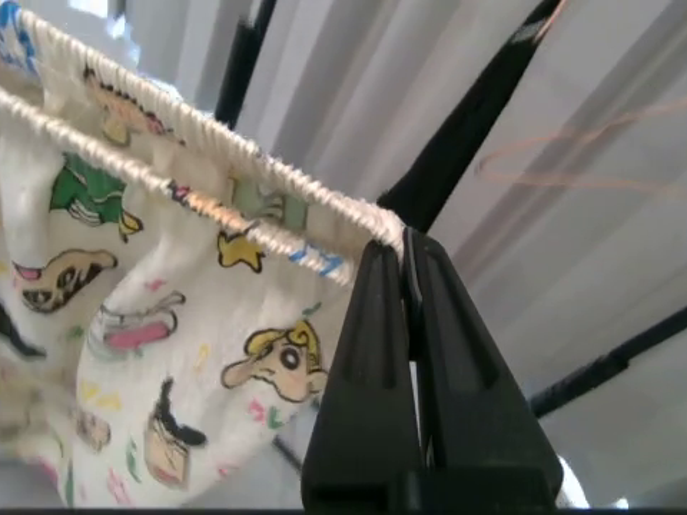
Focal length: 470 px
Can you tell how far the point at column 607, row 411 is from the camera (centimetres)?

112.8cm

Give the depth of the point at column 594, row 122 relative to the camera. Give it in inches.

34.7in

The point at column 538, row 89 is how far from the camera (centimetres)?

91.9cm

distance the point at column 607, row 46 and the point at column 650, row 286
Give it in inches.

19.2in

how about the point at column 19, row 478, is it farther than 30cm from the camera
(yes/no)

yes

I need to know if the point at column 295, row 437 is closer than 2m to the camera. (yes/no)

yes

